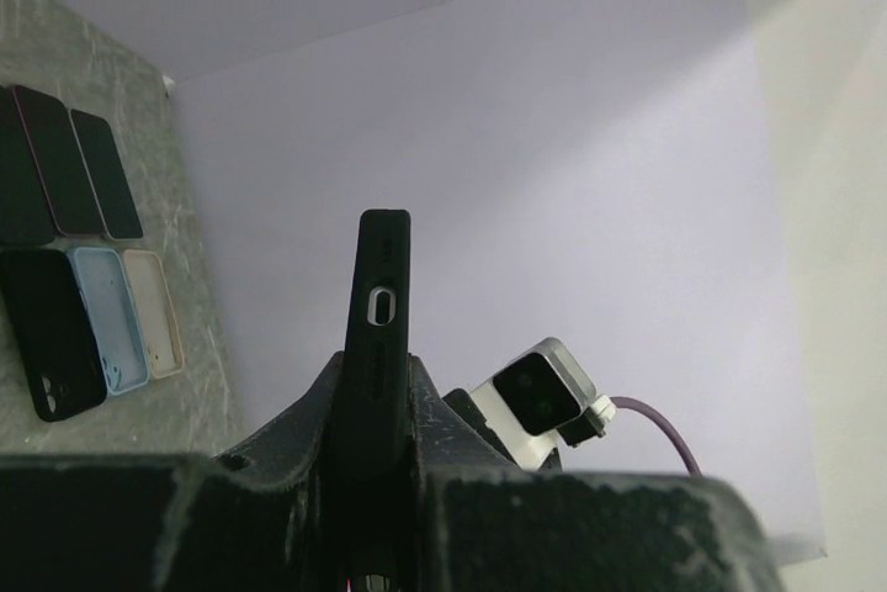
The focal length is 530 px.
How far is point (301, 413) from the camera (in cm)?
9.8
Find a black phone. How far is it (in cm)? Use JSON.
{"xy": [44, 111], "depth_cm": 52.3}
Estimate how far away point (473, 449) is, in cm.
8.2
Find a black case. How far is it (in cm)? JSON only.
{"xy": [33, 270], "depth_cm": 46.5}
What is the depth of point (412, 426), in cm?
9.2
